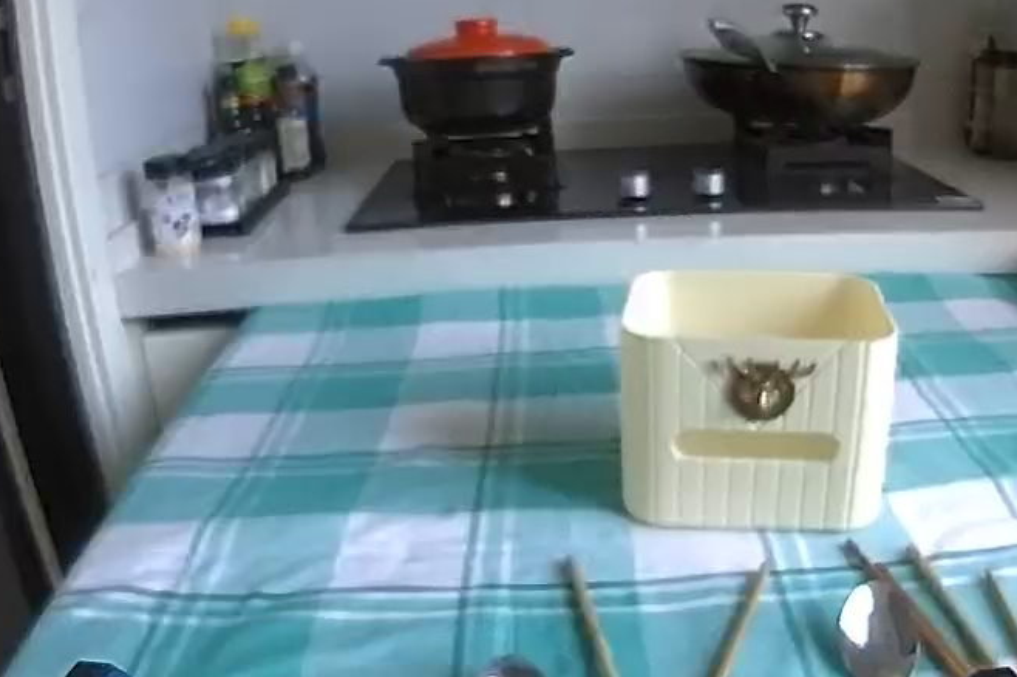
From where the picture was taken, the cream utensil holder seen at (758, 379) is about 0.53 m away.
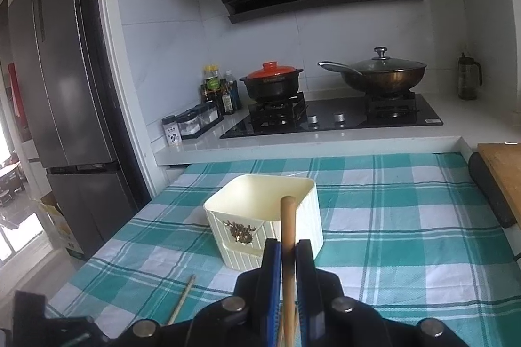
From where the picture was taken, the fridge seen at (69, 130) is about 1.05 m away.
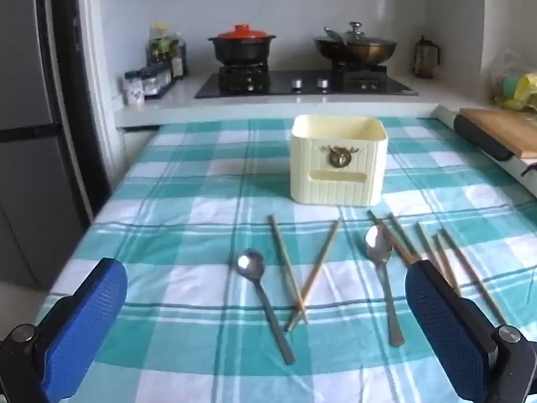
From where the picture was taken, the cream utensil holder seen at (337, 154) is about 0.53 m away.
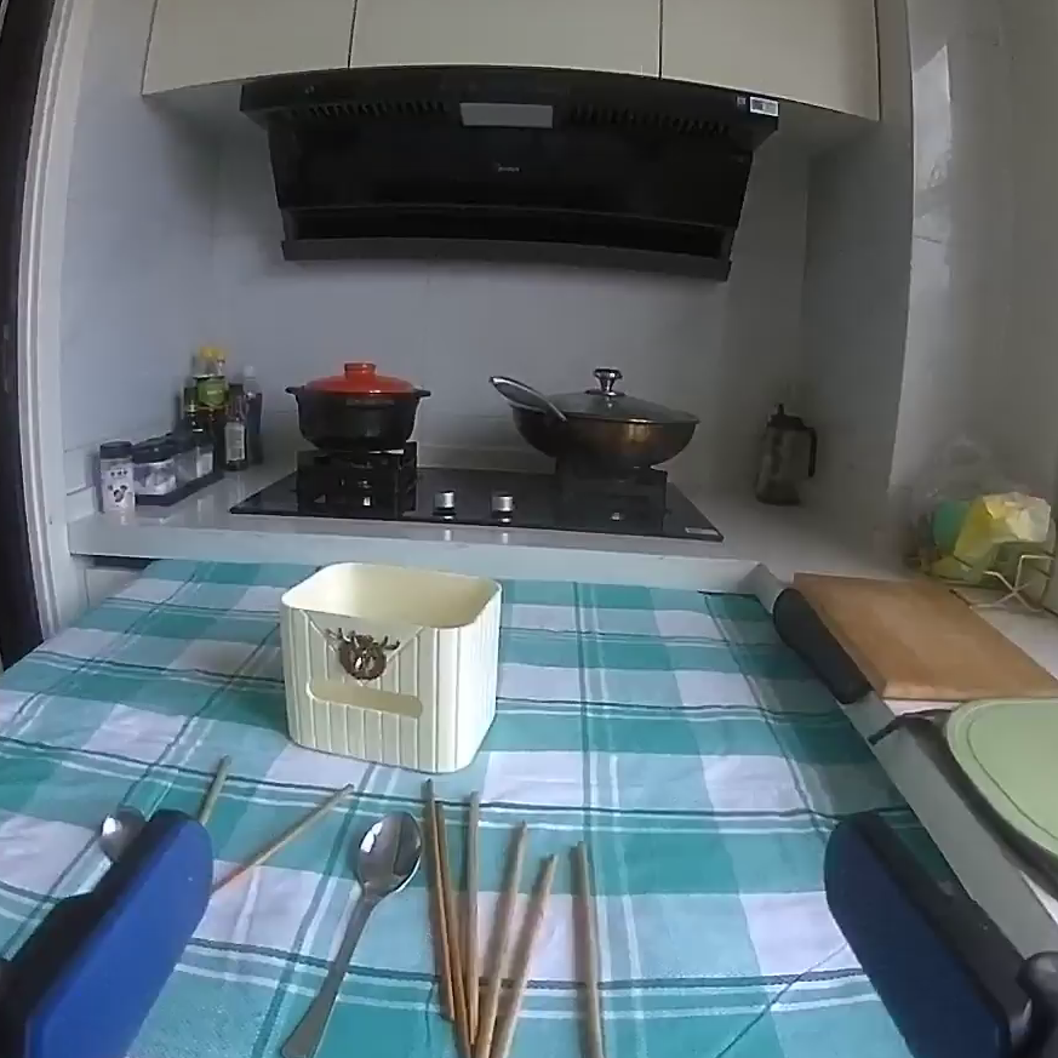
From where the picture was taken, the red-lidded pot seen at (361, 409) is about 1.18 m away.
